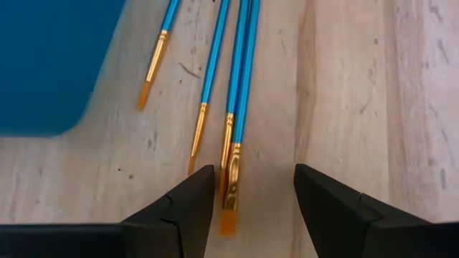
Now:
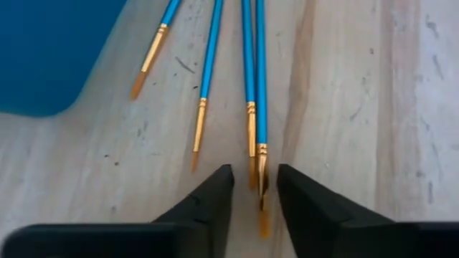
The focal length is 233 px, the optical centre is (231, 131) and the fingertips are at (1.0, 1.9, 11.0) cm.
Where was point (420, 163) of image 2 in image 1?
[431, 151]
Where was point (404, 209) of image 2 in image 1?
[418, 198]
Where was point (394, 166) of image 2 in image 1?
[406, 156]
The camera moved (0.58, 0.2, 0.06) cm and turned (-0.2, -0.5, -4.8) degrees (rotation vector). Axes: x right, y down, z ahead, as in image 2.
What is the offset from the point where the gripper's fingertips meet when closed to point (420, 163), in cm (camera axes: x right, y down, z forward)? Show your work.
Same point in image 1: (431, 151)
Lens distortion: small
Corrected for the turn = (431, 151) rotated by (0.2, 0.5, 4.8) degrees = (432, 167)
Shift in x = 432 - 420 = 12 px
Pixels from centre = 432 - 231 = 201 px
Depth = (focal length * move right - pixels from centre * move ahead) / shift = (233 * 0.58 - 201 * 0.06) / 12 = (135.14 - 12.06) / 12 = 123.08 / 12 = 10.3 cm
Right of the camera = (x - centre x) * depth / focal length = (420 - 231) * 10.3 / 233 = 8.4 cm
Down from the camera = (y - centre y) * depth / focal length = (163 - 131) * 10.3 / 233 = 1.4 cm
From the fingertips = (right, down, depth) - fingertips = (8.4, 1.4, 10.3) - (1.0, 1.9, 11.0) = (7.4, -0.5, -0.7) cm
If I closed now, would that point be between the fingertips? no
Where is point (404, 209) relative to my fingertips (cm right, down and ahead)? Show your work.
Same point in image 1: (418, 198)
Lens distortion: small
Corrected for the turn = (418, 198) rotated by (0.2, 0.5, 4.8) degrees = (415, 213)
Shift in x = 415 - 404 = 11 px
Pixels from centre = 415 - 231 = 184 px
Depth = (focal length * move right - pixels from centre * move ahead) / shift = (233 * 0.58 - 184 * 0.06) / 11 = (135.14 - 11.04) / 11 = 124.1 / 11 = 11.3 cm
Right of the camera = (x - centre x) * depth / focal length = (404 - 231) * 11.3 / 233 = 8.4 cm
Down from the camera = (y - centre y) * depth / focal length = (209 - 131) * 11.3 / 233 = 3.8 cm
From the fingertips = (right, down, depth) - fingertips = (8.4, 3.8, 11.3) - (1.0, 1.9, 11.0) = (7.4, 1.9, 0.3) cm
If I closed now, would that point be between the fingertips? no
